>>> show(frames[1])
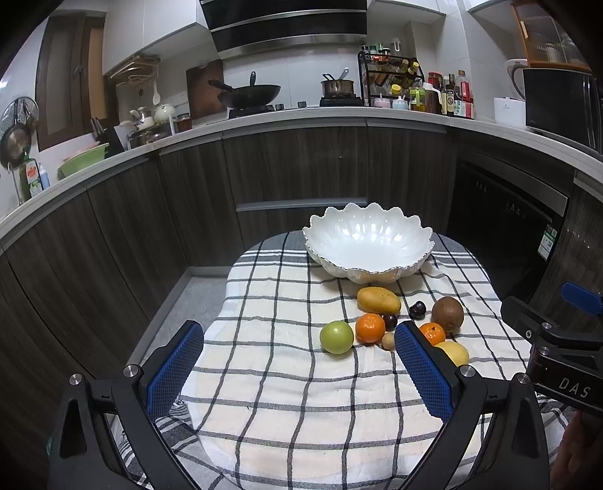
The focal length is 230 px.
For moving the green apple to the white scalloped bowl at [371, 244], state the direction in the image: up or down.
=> up
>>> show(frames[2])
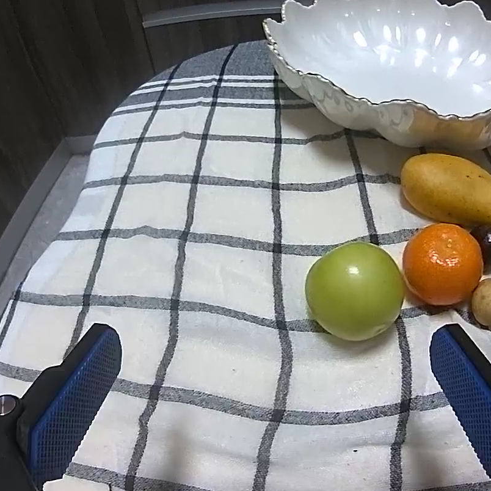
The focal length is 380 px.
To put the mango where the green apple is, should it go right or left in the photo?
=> left
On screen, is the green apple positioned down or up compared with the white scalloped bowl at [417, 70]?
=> down
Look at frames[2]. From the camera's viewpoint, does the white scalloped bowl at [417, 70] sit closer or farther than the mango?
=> farther
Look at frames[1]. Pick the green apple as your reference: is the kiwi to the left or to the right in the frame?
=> right
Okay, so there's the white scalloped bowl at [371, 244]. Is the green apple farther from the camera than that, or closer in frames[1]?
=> closer
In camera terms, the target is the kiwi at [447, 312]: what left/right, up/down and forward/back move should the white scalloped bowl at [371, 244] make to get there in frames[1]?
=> 4.9 centimetres to the right, 11.4 centimetres down, 24.9 centimetres back
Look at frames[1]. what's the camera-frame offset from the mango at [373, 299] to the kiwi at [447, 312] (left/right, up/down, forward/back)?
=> 10.4 centimetres to the right, 1.4 centimetres down, 6.4 centimetres back
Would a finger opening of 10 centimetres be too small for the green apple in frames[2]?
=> nope
